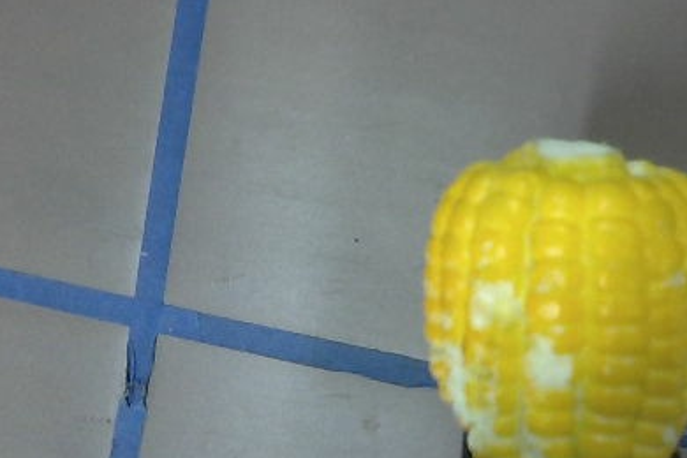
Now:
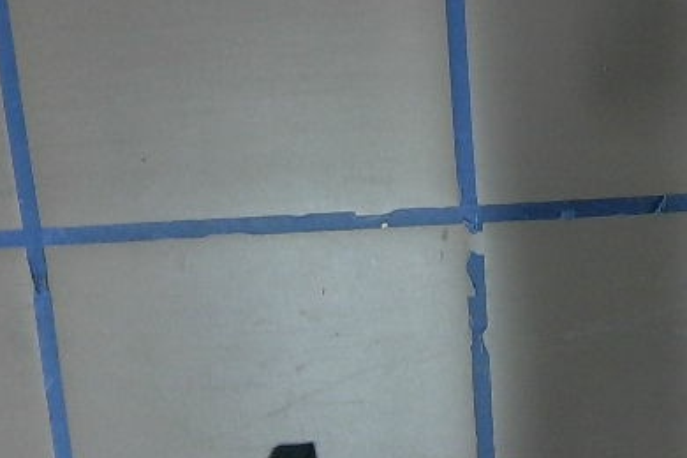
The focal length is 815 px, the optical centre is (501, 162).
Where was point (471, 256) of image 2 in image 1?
out of view
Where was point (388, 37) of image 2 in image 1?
hidden
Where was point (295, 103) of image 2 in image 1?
hidden
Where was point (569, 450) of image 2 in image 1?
out of view
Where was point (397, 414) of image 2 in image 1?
out of view
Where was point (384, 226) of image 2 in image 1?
hidden
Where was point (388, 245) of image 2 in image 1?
hidden
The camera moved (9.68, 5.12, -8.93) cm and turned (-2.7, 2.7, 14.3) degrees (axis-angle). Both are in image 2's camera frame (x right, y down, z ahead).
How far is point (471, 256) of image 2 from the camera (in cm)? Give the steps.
In image 1: out of view, so can't triangulate
Depth ≈ 44.3 cm
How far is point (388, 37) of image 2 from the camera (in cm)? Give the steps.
In image 1: hidden, so can't triangulate
Depth ≈ 42.5 cm
